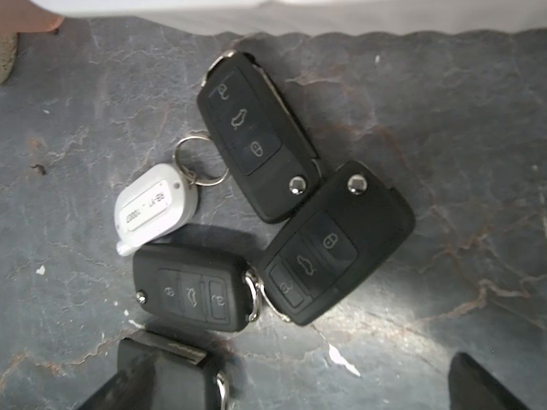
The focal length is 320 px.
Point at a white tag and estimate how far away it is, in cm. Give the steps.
Position in the image: (156, 210)
Edges: (135, 179), (166, 233)
Apparent span = √((166 − 135)² + (233 − 179)²) = 62 px
Physical span ≈ 3.0 cm
Depth = focal length × physical span ÷ apparent span = 320 × 3.0 ÷ 62 = 15.5 cm
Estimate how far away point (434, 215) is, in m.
0.115
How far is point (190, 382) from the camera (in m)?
0.151
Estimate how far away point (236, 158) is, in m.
0.128
